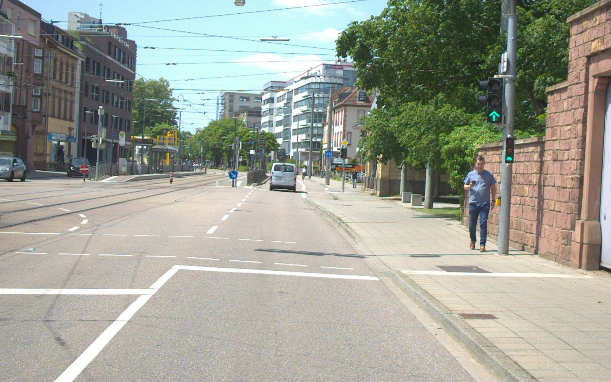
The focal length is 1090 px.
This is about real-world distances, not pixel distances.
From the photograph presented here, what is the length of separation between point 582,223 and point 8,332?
10298 mm

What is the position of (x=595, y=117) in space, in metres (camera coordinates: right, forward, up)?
(4.41, 16.49, 1.04)

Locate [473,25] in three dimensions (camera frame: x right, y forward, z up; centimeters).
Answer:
(450, 2890, 426)

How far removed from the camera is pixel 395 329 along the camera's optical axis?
10.3m

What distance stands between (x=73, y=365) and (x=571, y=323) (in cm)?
466

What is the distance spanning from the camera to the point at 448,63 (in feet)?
109

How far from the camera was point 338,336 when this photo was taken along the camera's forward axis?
9.61 meters

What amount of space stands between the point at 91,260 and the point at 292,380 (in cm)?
854

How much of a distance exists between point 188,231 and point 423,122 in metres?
24.6

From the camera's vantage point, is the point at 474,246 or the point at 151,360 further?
the point at 474,246

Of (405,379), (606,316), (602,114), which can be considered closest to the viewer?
(405,379)

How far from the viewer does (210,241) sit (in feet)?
64.6

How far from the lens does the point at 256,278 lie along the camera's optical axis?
14069 mm

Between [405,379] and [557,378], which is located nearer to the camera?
[557,378]

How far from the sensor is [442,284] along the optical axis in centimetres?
1345

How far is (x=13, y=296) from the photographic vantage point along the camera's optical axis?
11663 mm

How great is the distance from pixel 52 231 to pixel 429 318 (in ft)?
39.6

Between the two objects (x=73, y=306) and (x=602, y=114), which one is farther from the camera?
(x=602, y=114)

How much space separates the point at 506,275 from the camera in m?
15.1

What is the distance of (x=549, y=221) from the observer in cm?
1945

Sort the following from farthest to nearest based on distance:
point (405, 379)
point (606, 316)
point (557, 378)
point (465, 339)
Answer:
point (606, 316) → point (465, 339) → point (405, 379) → point (557, 378)

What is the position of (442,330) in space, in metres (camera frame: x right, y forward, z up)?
(1.30, 10.25, -1.34)

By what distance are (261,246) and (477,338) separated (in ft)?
34.4
